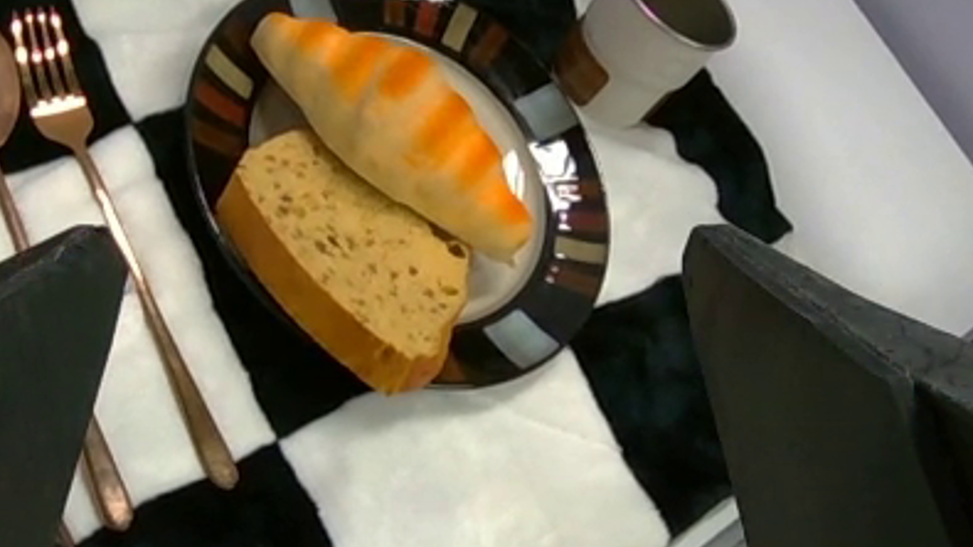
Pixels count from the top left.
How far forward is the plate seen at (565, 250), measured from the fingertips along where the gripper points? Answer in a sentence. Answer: Along the tool axis, the plate seen at (565, 250) sits beyond the tool tip by 18.0 cm.
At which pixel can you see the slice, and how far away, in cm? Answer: (343, 257), 38.5 cm
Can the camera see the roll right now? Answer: yes
